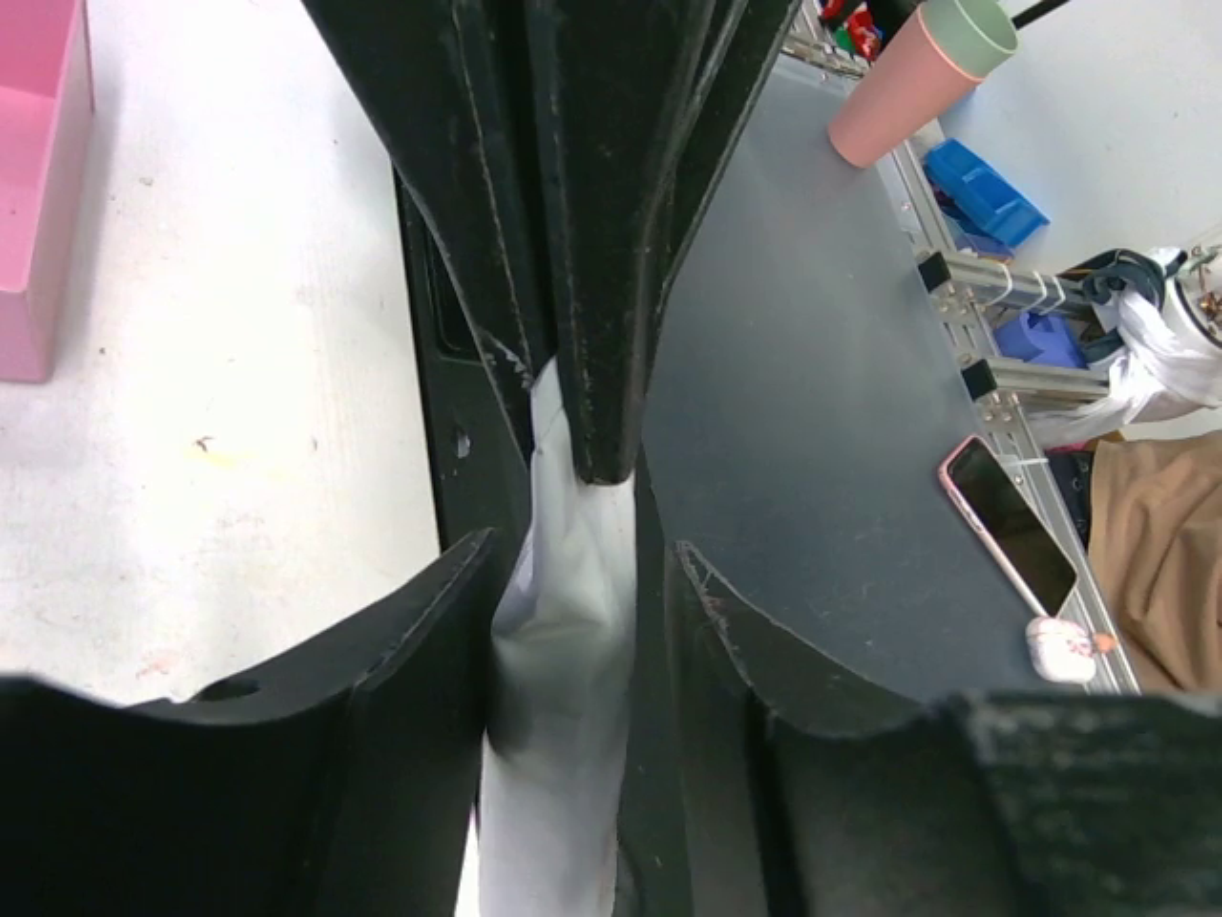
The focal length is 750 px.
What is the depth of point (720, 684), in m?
0.078
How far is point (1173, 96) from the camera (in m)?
1.865
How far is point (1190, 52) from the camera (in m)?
1.828
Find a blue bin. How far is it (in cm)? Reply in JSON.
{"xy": [957, 170], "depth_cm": 216.8}
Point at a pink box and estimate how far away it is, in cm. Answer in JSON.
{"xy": [44, 33], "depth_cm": 34.3}
